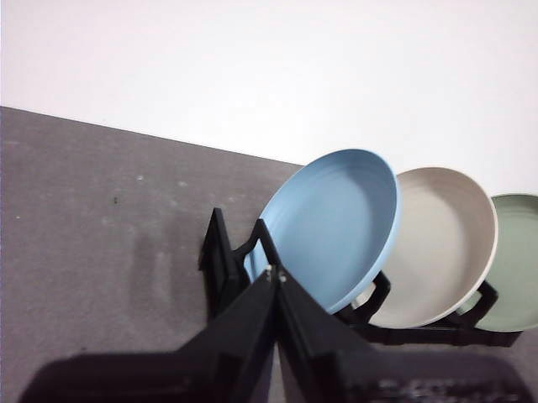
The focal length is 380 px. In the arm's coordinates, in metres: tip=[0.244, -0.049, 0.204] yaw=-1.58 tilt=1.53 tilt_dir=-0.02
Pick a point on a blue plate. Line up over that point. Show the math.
Blue plate: at (336, 225)
Spot straight below the gripper: below the image
Offset right in the image ≈ 0.093 m
Offset up in the image ≈ 0.254 m
Image right, in the arm's axes = (cos(yaw), sin(yaw)) = (cos(-1.58), sin(-1.58)) = (-0.009, -1.000)
Image up, in the arm's axes = (-sin(yaw), cos(yaw)) = (1.000, -0.009)
Move = offset right × image right + offset up × image up = 0.093 × (-0.009, -1.000) + 0.254 × (1.000, -0.009) = (0.253, -0.095) m
Goal = tip + move = (0.244, -0.049) + (0.253, -0.095) = (0.497, -0.144) m
Length of the move = √(0.253² + (-0.095)²) = 0.270 m
Lined up before the move (within 0.02 m)? 0.270 ≥ 0.02, so no
